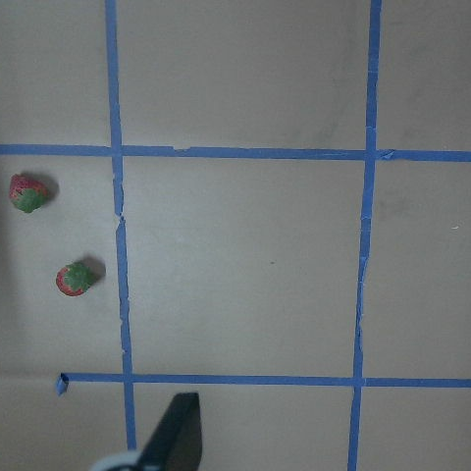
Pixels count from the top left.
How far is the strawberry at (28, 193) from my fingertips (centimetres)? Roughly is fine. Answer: About 38 cm.
